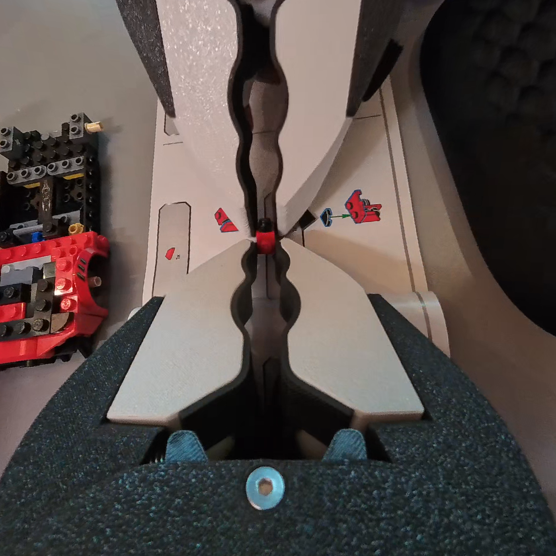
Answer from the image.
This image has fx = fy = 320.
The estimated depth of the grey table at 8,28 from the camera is 211 mm.
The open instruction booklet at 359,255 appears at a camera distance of 144 mm.
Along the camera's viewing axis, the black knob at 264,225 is 139 mm out.
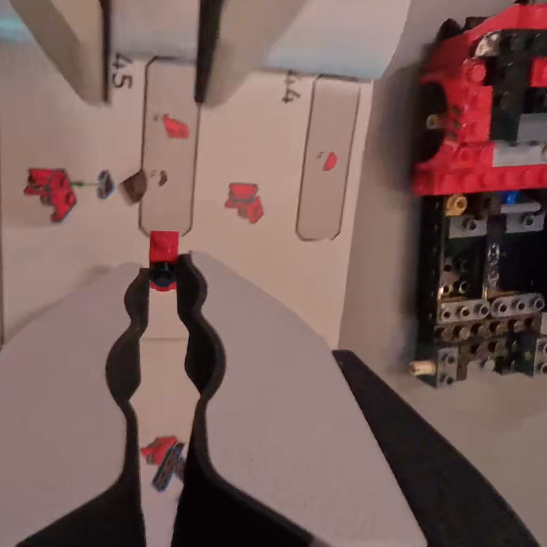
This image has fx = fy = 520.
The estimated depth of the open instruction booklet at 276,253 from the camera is 190 mm.
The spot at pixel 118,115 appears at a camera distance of 159 mm.
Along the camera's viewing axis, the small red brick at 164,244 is 139 mm out.
